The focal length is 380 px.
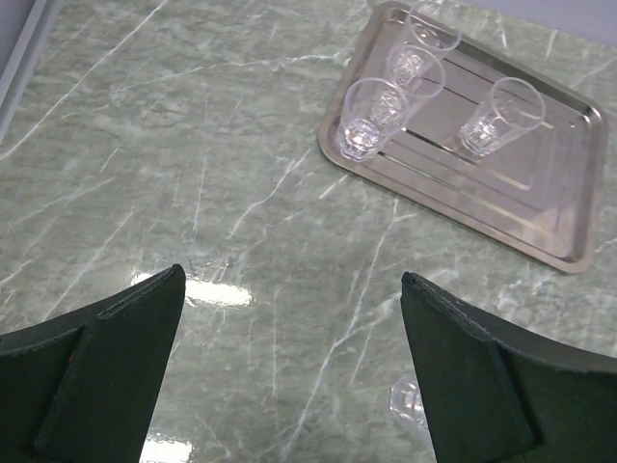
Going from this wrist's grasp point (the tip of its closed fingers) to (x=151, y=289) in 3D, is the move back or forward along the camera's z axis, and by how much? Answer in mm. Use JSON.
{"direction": "back", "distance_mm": 30}

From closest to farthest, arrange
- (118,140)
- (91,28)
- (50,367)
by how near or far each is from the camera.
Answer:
(50,367)
(118,140)
(91,28)

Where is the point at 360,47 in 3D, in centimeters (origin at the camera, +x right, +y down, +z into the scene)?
(6.5, -22.9, 46.1)

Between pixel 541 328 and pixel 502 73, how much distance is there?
0.331 meters

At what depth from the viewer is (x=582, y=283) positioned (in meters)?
0.432

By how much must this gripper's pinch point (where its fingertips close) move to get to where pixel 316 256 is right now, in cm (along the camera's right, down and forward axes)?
(1.6, 0.5, 23.1)

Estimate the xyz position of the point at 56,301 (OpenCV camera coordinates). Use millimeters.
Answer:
(-218, 59, 325)

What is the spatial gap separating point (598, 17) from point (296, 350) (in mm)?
617

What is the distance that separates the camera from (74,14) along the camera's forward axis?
15.96 inches

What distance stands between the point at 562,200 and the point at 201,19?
48.4 centimetres

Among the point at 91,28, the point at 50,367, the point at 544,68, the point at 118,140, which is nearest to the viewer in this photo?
the point at 50,367

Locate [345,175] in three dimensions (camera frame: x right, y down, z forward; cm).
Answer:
(4.2, -6.4, 41.2)

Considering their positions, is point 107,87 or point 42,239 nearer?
point 42,239

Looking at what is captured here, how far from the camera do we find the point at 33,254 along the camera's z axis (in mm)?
331

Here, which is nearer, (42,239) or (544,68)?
(42,239)

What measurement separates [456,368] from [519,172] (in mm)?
441

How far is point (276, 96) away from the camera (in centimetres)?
42.4

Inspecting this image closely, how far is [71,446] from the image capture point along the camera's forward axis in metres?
0.081

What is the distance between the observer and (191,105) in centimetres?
40.1

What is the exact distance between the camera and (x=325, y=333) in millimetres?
360

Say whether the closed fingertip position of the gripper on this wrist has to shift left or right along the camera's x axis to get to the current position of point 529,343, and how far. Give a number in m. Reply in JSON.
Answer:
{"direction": "right", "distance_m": 0.053}

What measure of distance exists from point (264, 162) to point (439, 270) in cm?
21.8

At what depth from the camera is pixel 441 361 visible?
0.105 metres

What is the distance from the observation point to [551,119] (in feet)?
1.620

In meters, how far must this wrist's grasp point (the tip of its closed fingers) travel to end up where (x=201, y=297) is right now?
0.223

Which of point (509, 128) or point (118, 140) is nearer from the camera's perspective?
point (118, 140)

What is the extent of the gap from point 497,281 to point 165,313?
383mm
